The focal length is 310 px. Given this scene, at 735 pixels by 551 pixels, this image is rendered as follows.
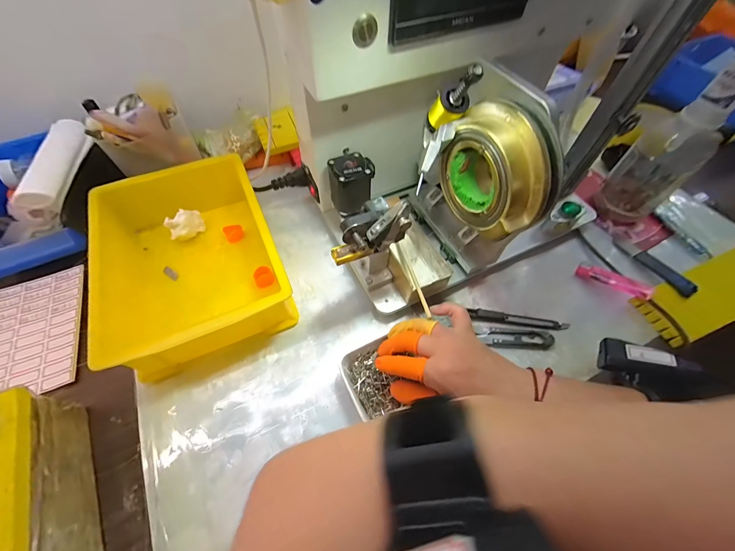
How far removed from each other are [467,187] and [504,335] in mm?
174

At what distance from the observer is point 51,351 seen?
34.0 cm

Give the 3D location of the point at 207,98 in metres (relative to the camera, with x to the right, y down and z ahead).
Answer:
(-0.292, -0.324, 0.566)

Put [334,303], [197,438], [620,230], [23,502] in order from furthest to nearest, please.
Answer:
1. [620,230]
2. [334,303]
3. [197,438]
4. [23,502]

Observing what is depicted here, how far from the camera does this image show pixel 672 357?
10.74 inches

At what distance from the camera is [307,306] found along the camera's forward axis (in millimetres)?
374

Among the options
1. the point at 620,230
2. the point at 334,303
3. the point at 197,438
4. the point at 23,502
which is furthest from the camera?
the point at 620,230

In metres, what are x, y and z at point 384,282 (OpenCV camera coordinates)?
(0.020, 0.009, 0.372)

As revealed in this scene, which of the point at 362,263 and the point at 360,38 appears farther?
the point at 362,263

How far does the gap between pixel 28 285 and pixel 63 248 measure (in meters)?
0.059

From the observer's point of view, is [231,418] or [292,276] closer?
[231,418]

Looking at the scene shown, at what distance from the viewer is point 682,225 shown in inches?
17.36

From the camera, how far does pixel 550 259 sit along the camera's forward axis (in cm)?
43.1

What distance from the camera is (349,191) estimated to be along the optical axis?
14.77 inches

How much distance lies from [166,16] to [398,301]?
0.582 meters

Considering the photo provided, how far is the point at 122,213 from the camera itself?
0.397 meters

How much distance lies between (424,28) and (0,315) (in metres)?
0.544

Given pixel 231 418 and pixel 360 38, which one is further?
pixel 231 418

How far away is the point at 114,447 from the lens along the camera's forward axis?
298 mm

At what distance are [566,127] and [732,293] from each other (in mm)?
387

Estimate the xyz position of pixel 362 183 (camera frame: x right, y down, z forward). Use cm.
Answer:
(-0.6, -10.8, 36.6)

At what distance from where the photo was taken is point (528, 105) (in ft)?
0.811

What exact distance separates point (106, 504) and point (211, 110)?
593mm
